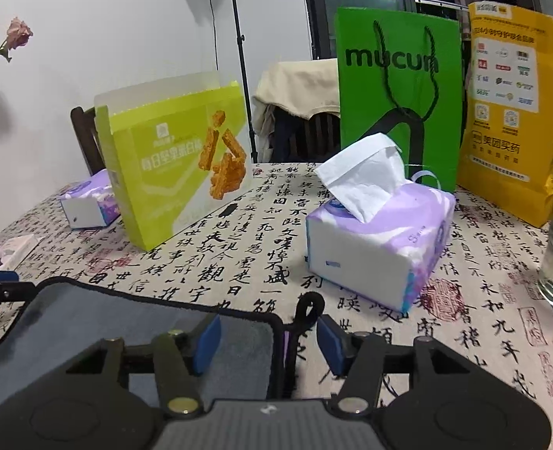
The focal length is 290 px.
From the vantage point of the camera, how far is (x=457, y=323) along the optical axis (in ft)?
0.64

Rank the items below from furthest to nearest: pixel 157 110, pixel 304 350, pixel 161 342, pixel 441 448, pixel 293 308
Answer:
pixel 157 110
pixel 293 308
pixel 304 350
pixel 161 342
pixel 441 448

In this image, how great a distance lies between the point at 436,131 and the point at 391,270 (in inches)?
10.00

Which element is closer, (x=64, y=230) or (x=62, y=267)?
(x=62, y=267)

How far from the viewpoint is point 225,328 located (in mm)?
208

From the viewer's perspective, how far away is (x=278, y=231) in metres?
0.35

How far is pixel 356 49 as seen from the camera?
31.9cm

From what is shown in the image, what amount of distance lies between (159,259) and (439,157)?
39.7 cm

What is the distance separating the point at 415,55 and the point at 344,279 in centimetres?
30.1

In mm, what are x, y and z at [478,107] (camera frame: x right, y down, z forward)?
(290, -177, 318)

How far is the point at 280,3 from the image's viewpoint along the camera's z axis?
4.632 ft

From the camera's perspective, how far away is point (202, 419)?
47mm

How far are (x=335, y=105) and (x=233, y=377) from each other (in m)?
1.21

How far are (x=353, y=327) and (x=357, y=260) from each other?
52 mm

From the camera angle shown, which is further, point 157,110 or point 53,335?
point 157,110

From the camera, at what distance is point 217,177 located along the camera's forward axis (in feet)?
1.32

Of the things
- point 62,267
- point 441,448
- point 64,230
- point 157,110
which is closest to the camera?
point 441,448

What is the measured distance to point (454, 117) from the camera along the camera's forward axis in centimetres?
32.2

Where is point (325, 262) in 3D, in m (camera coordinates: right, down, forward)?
(0.043, 0.032, 0.250)

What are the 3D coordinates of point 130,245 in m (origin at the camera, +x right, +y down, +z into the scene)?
(-0.199, 0.024, 0.359)

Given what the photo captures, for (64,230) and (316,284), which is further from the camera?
(64,230)

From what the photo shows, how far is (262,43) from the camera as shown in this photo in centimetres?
151.7

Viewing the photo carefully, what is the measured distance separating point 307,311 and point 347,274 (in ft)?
0.15
